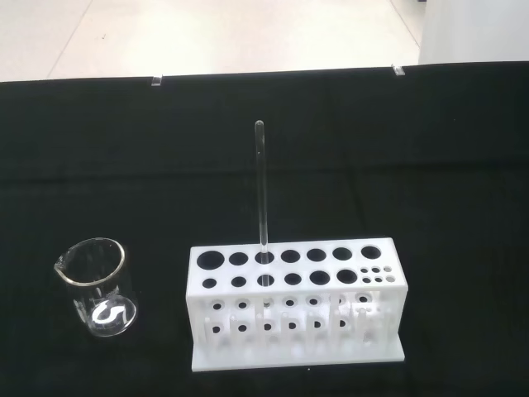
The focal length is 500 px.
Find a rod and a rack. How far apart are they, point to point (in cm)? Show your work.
Rod: pixel (262, 190), depth ≈ 50.8 cm
Rack: pixel (289, 310), depth ≈ 56.1 cm
Offset in the image plane ≈ 13.6 cm
Depth offset = 56.1 - 50.8 = 5.3 cm
Total distance = sqrt(offset in the image plane^2 + depth offset^2) = sqrt(13.6^2 + 5.3^2) = 14.6 cm
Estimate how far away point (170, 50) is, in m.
2.731
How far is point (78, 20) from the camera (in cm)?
302.7
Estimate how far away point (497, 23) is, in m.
1.292
